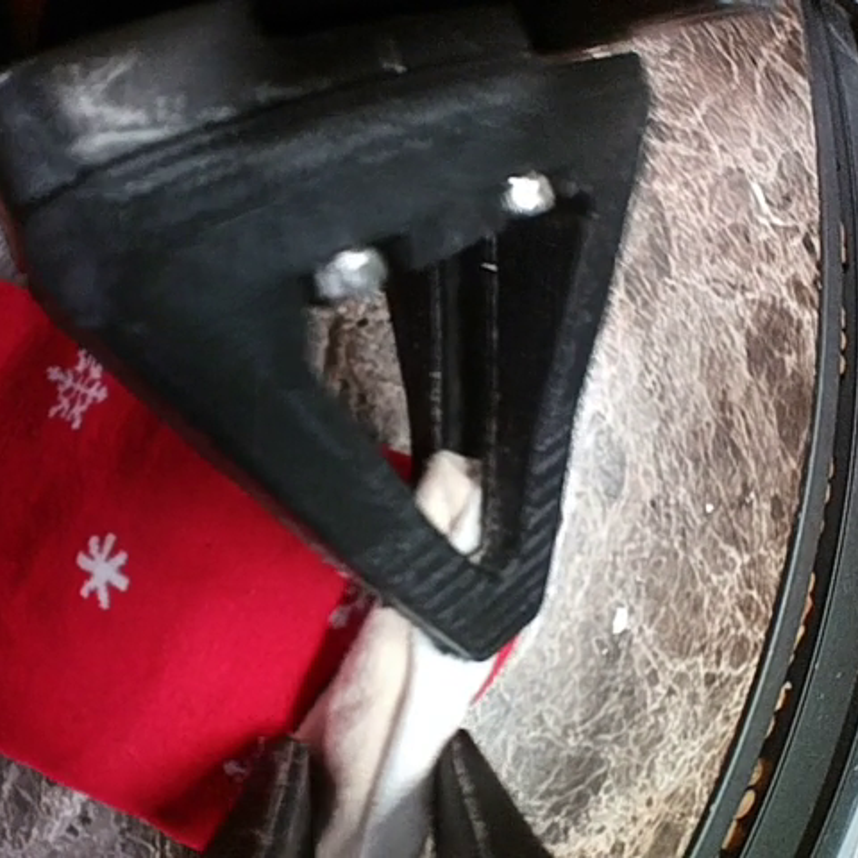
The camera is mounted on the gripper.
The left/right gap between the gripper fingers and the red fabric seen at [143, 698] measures 38 millimetres to the left.
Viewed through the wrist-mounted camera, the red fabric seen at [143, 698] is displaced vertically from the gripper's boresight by 6 millimetres up.
